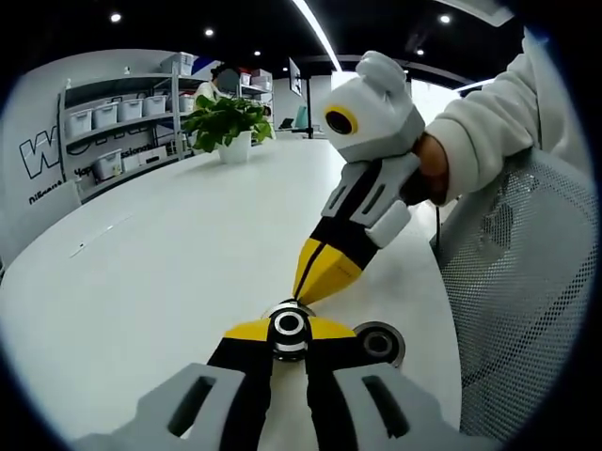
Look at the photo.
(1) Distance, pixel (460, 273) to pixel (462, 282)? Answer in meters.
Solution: 0.013
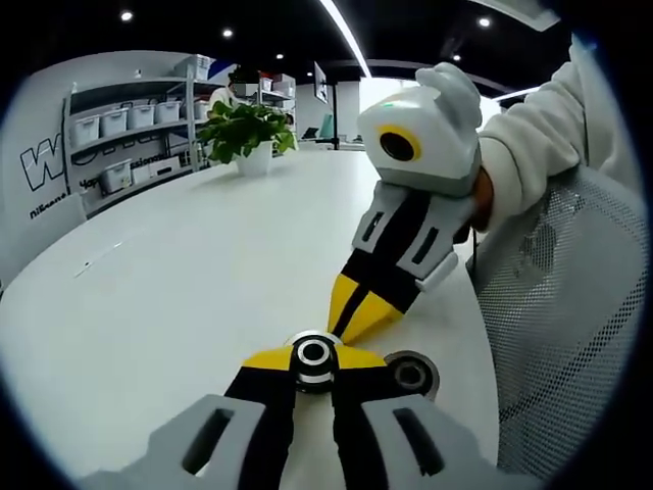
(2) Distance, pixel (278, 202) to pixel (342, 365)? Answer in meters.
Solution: 0.399
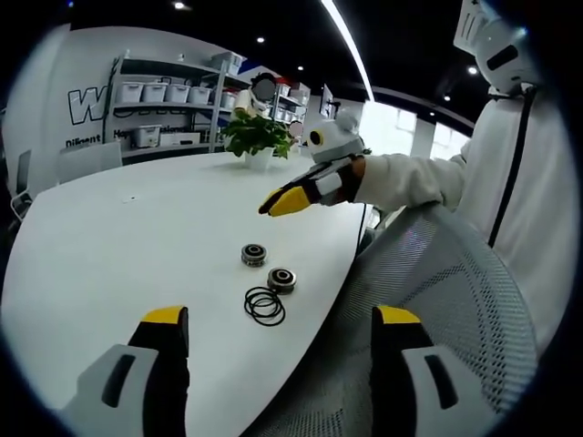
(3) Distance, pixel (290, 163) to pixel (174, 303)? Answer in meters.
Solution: 1.263
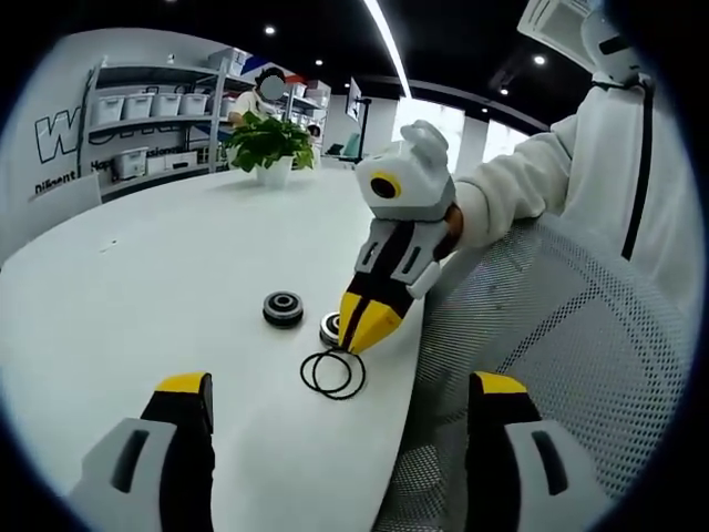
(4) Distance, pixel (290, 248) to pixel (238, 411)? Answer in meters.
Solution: 0.293
